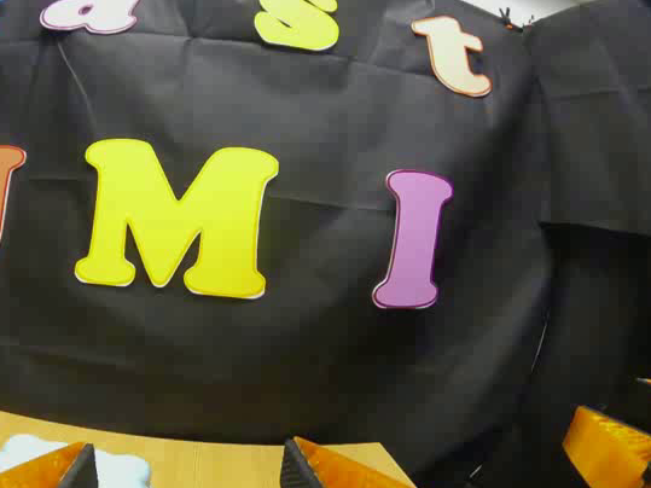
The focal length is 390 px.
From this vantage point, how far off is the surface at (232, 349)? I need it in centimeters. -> 61.0 cm
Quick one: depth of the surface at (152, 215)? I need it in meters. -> 0.570 m
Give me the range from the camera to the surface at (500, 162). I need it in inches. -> 30.6 in
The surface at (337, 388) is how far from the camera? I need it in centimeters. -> 67.5 cm
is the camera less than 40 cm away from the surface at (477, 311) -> no
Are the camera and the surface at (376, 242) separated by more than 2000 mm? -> no
